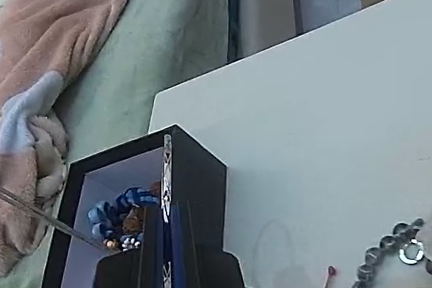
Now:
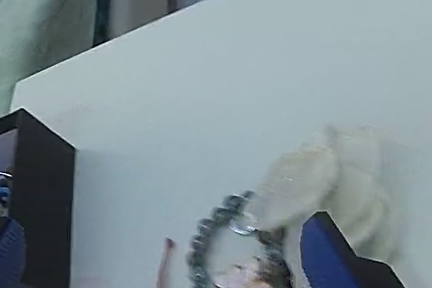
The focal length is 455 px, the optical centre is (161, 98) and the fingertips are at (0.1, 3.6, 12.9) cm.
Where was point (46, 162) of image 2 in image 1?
[201, 181]
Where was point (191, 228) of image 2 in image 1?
[358, 257]
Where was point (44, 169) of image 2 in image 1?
[199, 189]
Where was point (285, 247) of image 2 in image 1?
out of view
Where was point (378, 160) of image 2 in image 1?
out of view
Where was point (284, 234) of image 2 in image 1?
out of view
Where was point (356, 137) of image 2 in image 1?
out of view
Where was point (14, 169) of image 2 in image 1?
[170, 188]
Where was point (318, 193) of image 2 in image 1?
out of view
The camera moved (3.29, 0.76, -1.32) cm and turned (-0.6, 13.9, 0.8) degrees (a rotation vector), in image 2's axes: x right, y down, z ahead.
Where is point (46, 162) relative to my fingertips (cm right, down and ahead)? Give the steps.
In image 1: (201, 181)
Lens distortion: too large to triangulate
Depth by eye: about 29.6 cm
Right of the camera: about -7.7 cm
Down from the camera: about 4.3 cm
Offset = (right, down, depth) - fingertips = (-7.7, 4.3, 29.6) - (0.1, 3.6, 12.9) = (-7.8, 0.7, 16.7) cm
Would closing now pinch that exact spot? no
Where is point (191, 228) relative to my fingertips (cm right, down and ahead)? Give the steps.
In image 1: (358, 257)
Lens distortion: too large to triangulate
Depth by eye: about 25.1 cm
Right of the camera: about 1.7 cm
Down from the camera: about 7.4 cm
Offset = (right, down, depth) - fingertips = (1.7, 7.4, 25.1) - (0.1, 3.6, 12.9) = (1.6, 3.8, 12.2) cm
Would closing now pinch that exact spot? no
